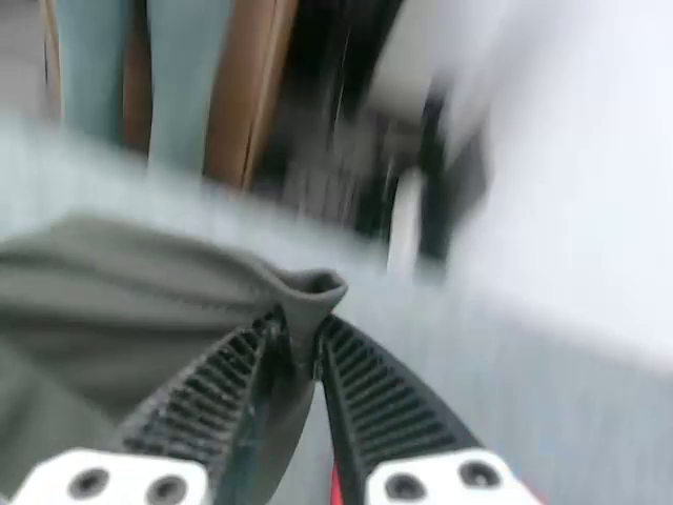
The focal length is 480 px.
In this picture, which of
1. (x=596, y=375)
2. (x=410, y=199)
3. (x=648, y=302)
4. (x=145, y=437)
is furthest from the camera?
(x=410, y=199)

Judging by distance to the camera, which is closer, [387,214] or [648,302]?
[648,302]

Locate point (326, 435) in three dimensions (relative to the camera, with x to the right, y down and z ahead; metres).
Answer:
(-0.003, 0.147, 0.375)

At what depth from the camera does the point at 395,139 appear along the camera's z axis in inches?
63.44

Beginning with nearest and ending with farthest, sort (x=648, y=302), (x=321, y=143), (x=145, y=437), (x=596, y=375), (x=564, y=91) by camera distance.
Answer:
(x=145, y=437), (x=596, y=375), (x=648, y=302), (x=564, y=91), (x=321, y=143)

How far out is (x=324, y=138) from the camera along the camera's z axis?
5.067 feet

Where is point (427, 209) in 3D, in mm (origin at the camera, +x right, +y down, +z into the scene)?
(269, -104, 1328)

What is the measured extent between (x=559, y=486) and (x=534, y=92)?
0.883 metres

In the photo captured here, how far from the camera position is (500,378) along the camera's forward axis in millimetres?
446

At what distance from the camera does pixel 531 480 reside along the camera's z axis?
1.309 ft

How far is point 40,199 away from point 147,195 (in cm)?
8.8

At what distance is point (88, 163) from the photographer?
1.485 feet

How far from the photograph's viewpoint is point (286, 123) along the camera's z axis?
153.2 centimetres

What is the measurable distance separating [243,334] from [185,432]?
0.033m

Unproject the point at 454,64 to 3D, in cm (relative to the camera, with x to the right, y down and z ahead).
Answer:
(41.1, -60.6, 159.3)

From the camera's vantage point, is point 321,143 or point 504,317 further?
point 321,143

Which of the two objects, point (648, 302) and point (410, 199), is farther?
point (410, 199)

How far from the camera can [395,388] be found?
3.78 inches

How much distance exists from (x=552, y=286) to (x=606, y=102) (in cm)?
32.6

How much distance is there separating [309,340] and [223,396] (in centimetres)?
3.9

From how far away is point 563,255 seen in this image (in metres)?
0.795

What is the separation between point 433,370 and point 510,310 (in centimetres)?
11.9

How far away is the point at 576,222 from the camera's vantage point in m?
0.787
